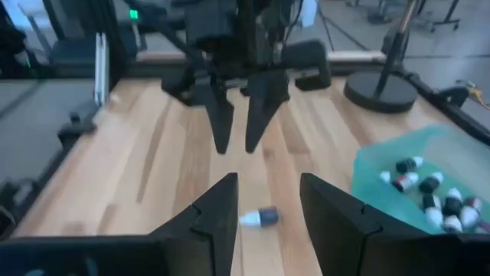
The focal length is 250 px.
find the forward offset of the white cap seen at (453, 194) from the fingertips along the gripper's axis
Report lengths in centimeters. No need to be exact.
That'd be 19 centimeters.
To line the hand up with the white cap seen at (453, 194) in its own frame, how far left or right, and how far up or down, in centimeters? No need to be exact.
It's 27 centimeters right and 13 centimeters down in the gripper's frame.
